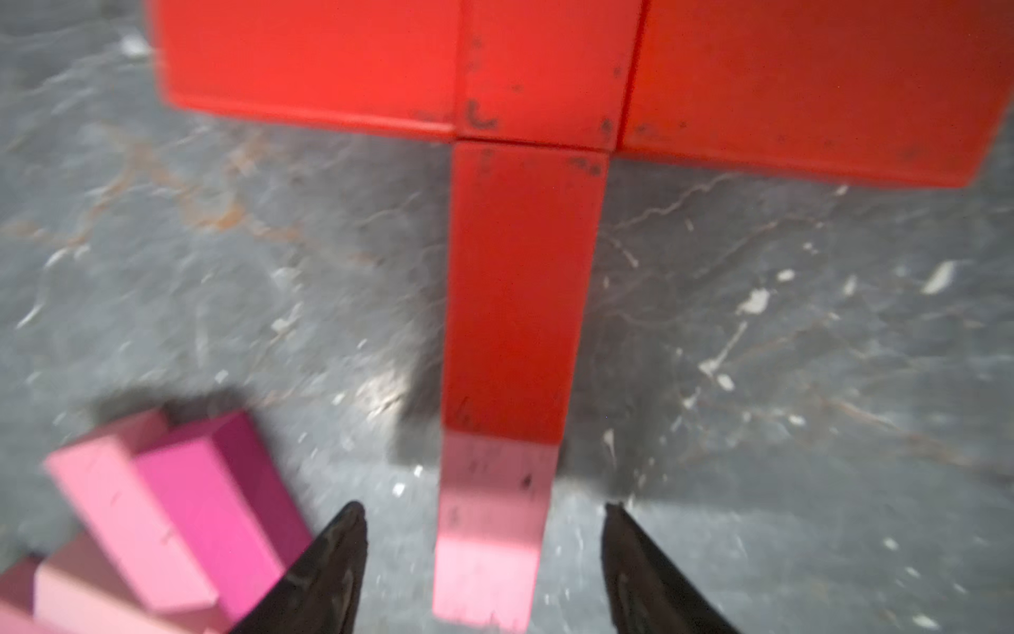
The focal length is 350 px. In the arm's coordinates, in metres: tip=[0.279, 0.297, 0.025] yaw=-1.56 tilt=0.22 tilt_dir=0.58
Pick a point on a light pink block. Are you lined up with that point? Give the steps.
Light pink block: pixel (486, 550)
Spot straight below the gripper: (490, 519)
Offset right in the picture ≈ -0.001 m
Offset up in the picture ≈ -0.010 m
Picture right, in the arm's axes = (cos(yaw), sin(yaw)) = (cos(-1.56), sin(-1.56)) = (0.011, -1.000)
Picture up, in the arm's axes = (-sin(yaw), cos(yaw)) = (1.000, 0.011)
Move = offset right · picture right + offset up · picture up = -0.001 · (0.011, -1.000) + (-0.010) · (1.000, 0.011) = (-0.010, 0.001) m
Target = tip + move = (0.279, 0.297) + (-0.010, 0.001) = (0.269, 0.298) m
Length of the move = √((-0.010)² + 0.001²) = 0.010 m
Lined up (within 0.02 m)? 0.010 < 0.02, so yes
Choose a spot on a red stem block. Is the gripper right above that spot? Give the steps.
Red stem block: pixel (521, 285)
Spot straight below the gripper: (490, 519)
Offset right in the picture ≈ 0.007 m
Offset up in the picture ≈ 0.060 m
Picture right, in the arm's axes = (cos(yaw), sin(yaw)) = (cos(-1.56), sin(-1.56)) = (0.011, -1.000)
Picture up, in the arm's axes = (-sin(yaw), cos(yaw)) = (1.000, 0.011)
Move = offset right · picture right + offset up · picture up = 0.007 · (0.011, -1.000) + 0.060 · (1.000, 0.011) = (0.060, -0.006) m
Target = tip + move = (0.279, 0.297) + (0.060, -0.006) = (0.339, 0.291) m
Length of the move = √(0.060² + (-0.006)²) = 0.060 m
Lined up (within 0.02 m)? 0.060 ≥ 0.02, so no
